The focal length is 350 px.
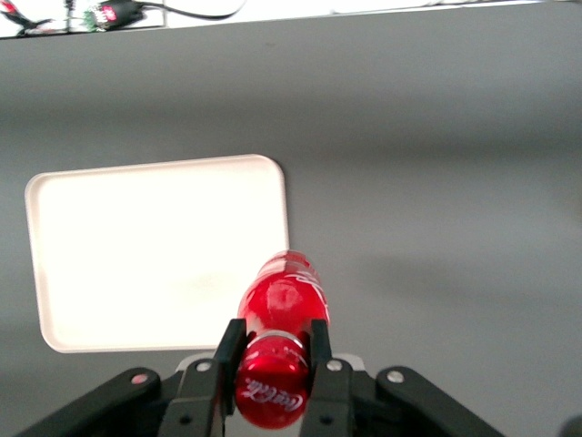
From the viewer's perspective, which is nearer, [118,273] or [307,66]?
[307,66]

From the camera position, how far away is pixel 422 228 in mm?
457

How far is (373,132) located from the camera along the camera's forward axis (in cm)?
45.6

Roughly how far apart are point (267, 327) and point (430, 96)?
411mm

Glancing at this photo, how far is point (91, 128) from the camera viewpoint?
48.0 cm

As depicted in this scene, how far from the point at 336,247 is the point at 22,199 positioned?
0.448m

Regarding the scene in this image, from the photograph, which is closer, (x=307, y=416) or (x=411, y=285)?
(x=307, y=416)

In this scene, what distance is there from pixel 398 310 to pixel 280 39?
39.0cm

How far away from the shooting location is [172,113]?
472 millimetres

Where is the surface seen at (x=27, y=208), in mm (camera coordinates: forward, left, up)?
(493, 380, 16)

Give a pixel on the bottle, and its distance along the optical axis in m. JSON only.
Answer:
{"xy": [278, 350], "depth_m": 0.118}

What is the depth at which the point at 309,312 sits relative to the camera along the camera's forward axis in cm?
15.6

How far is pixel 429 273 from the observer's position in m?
0.459

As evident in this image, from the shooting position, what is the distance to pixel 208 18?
462mm

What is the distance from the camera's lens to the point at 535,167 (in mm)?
444

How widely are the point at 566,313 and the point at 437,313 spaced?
6.42 inches

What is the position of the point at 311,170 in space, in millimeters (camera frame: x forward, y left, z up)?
(464, -22, 64)

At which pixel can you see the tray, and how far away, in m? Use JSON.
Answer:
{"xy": [155, 250], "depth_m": 0.486}
